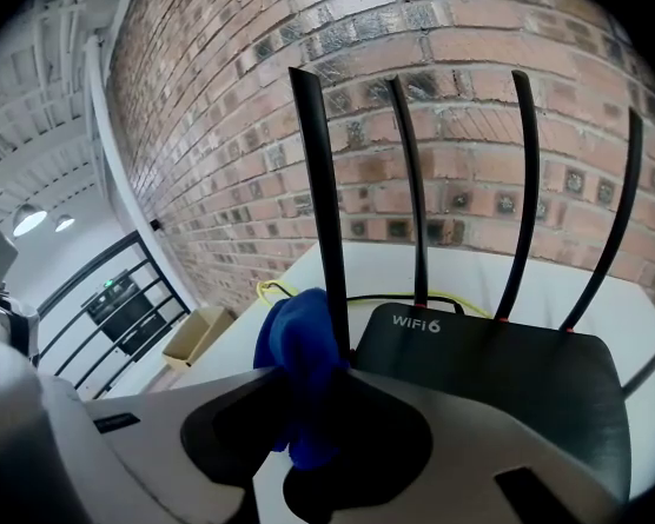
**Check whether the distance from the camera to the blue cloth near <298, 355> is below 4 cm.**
Nope.

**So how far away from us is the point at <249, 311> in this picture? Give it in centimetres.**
26.3 cm or so.

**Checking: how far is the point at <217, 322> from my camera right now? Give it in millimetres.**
It's roughly 958 mm from the lens.

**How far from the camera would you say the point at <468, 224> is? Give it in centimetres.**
Maybe 27.4 cm.

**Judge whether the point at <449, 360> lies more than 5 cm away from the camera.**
Yep.

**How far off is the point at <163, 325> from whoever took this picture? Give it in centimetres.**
Close to 109.7 cm.

